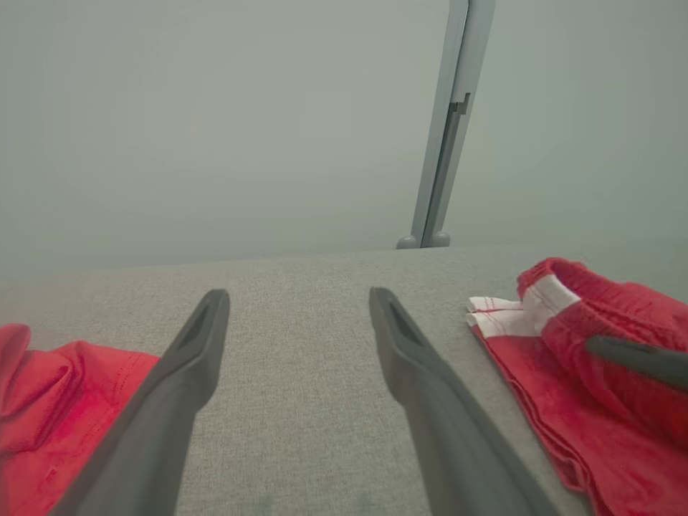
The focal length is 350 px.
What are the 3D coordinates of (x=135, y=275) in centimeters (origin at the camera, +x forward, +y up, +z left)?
(34.7, -1.8, 21.9)

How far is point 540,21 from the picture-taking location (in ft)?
1.968

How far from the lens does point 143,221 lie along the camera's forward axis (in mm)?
593

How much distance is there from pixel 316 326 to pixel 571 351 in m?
0.168

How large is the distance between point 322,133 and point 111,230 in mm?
409

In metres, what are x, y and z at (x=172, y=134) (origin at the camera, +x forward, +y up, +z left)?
(0.541, 0.198, 0.273)

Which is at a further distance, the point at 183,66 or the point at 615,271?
the point at 183,66

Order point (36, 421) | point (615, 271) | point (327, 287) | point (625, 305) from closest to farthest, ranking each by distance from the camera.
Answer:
point (36, 421)
point (625, 305)
point (327, 287)
point (615, 271)

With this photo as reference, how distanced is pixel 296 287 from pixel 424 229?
0.489m

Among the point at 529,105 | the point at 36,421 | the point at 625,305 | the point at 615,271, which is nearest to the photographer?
the point at 36,421

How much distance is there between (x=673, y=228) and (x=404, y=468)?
3.420 feet

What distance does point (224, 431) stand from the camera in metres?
0.190

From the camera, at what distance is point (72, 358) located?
202 millimetres

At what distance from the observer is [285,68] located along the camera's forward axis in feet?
1.773

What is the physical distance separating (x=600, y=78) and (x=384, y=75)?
399 millimetres

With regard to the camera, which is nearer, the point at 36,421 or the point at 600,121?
the point at 36,421

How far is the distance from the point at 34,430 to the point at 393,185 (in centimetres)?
62.3

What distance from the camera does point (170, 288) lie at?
1.057 ft

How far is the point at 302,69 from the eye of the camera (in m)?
0.547

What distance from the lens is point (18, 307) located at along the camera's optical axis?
286 mm

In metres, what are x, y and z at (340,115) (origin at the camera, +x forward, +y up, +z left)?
(0.595, 0.237, 0.007)

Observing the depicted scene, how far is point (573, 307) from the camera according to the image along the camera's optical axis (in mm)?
219

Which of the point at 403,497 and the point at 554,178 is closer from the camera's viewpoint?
the point at 403,497
